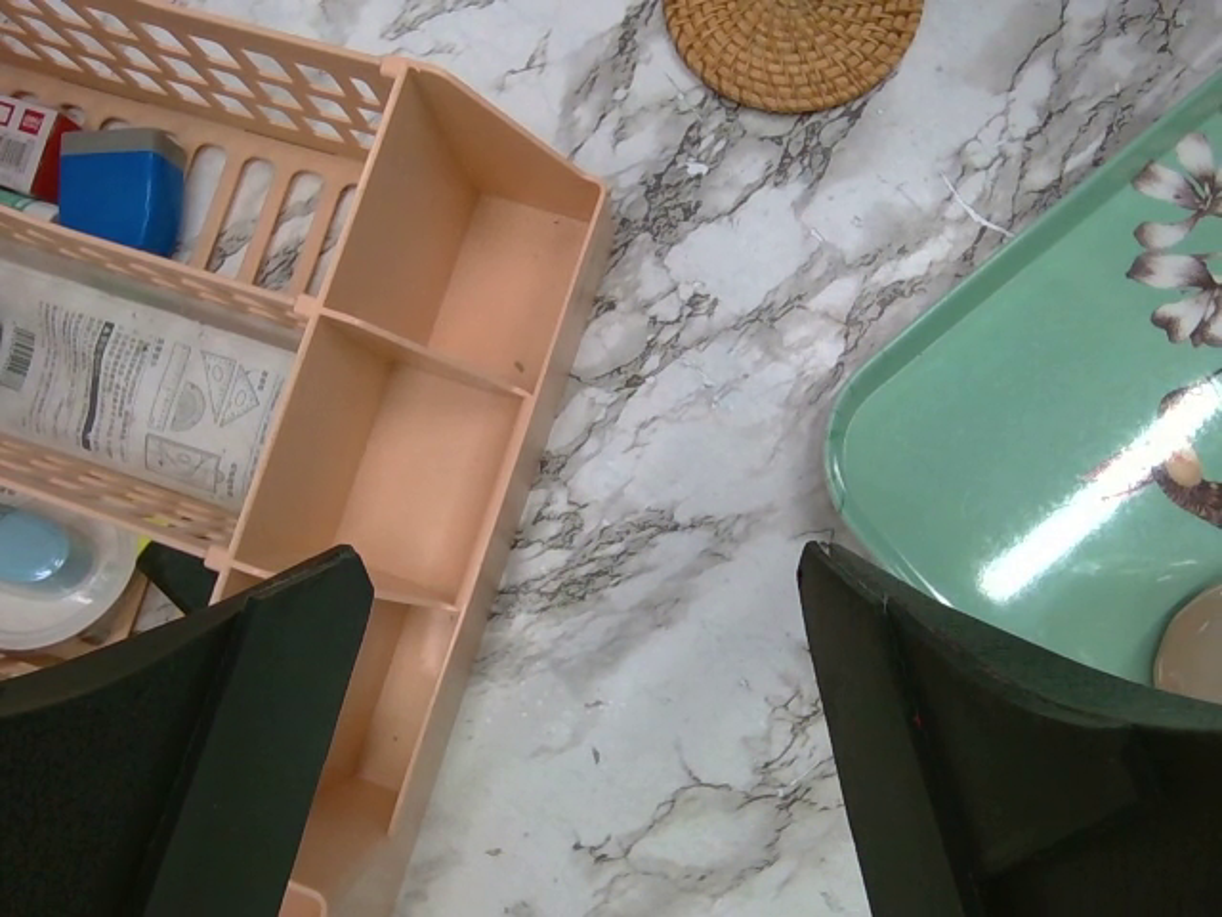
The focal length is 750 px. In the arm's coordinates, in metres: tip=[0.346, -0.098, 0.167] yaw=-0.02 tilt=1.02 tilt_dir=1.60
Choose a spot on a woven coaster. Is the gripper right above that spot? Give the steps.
Woven coaster: at (774, 56)
Where the gripper would land: (632, 569)
Offset right in the image ≈ 0.063 m
Offset up in the image ≈ 0.209 m
Image right, in the arm's axes = (cos(yaw), sin(yaw)) = (cos(-0.02), sin(-0.02)) = (1.000, -0.020)
Image up, in the arm's axes = (-sin(yaw), cos(yaw)) = (0.020, 1.000)
Move = offset right * image right + offset up * image up = 0.063 * (1.000, -0.020) + 0.209 * (0.020, 1.000) = (0.067, 0.208) m
New position = tip + move = (0.346, -0.098) + (0.067, 0.208) = (0.413, 0.110) m
Distance to move = sqrt(0.067^2 + 0.208^2) = 0.219 m
Lined up (within 0.02 m)? 0.219 >= 0.02, so no
